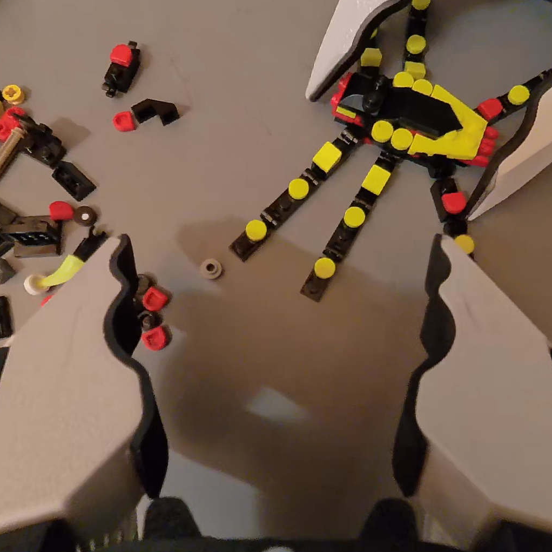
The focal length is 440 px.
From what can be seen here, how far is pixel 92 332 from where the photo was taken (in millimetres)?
92

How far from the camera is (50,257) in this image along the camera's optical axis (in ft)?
0.558

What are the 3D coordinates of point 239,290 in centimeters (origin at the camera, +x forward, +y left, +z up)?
(16.9, 1.4, -0.6)

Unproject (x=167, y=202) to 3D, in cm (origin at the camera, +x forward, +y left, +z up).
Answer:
(17.7, 4.4, 2.9)

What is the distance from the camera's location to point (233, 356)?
0.162 metres

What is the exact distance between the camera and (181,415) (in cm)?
15.6

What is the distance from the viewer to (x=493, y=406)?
0.245 ft

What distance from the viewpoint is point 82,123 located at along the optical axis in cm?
18.5

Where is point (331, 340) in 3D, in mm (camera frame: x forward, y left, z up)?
(164, -21, -25)

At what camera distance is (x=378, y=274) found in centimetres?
17.1

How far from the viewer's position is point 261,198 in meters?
0.178

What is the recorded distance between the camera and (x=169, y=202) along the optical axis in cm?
17.7
